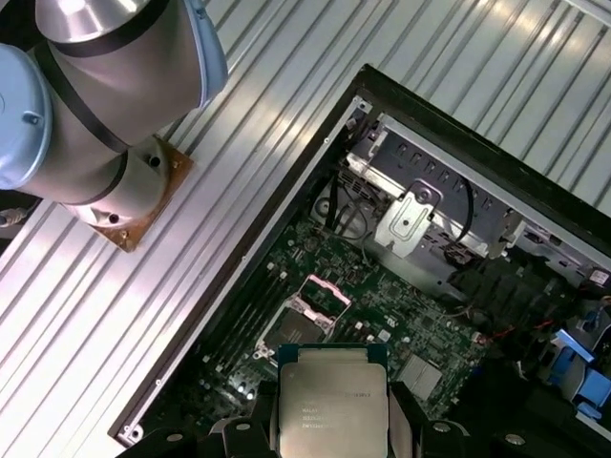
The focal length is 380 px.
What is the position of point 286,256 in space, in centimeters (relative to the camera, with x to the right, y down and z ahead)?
(-2.5, 3.0, 50.6)

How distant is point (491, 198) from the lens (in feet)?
1.395

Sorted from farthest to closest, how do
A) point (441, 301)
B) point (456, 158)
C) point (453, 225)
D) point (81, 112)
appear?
point (441, 301), point (453, 225), point (456, 158), point (81, 112)

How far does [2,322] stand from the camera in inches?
20.56

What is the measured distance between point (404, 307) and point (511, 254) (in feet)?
0.480

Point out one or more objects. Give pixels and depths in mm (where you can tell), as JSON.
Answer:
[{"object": "cpu cover", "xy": [325, 293]}, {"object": "green motherboard", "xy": [402, 324], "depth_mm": 493}]

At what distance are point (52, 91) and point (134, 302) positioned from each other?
30.2 centimetres

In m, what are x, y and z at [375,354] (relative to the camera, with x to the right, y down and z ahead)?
(0.030, 0.051, 0.160)

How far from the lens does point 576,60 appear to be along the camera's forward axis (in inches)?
21.60

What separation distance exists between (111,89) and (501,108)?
50.6 centimetres

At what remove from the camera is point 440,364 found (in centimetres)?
48.6

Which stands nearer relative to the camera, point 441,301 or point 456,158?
point 456,158

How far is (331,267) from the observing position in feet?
1.652

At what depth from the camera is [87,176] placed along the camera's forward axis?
1.271ft

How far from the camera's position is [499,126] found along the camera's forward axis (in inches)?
21.27

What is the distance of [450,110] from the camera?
0.543m

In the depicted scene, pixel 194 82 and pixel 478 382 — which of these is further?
pixel 478 382

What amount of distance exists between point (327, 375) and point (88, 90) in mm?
312
